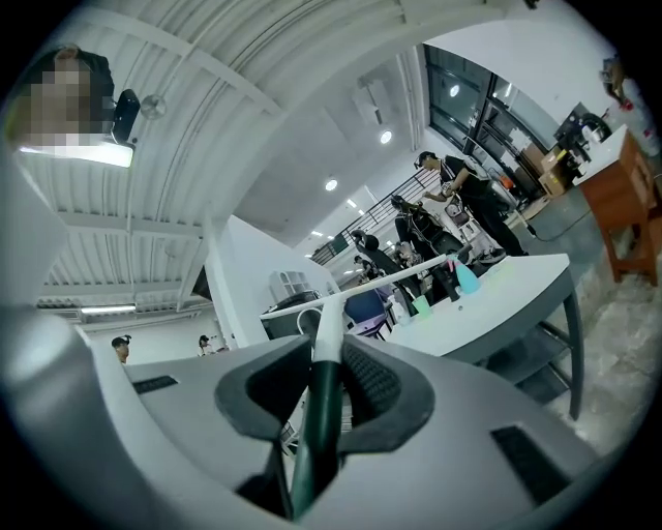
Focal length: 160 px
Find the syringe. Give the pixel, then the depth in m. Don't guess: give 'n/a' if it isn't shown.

n/a

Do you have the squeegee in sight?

yes

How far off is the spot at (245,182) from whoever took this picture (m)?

approximately 1.51 m

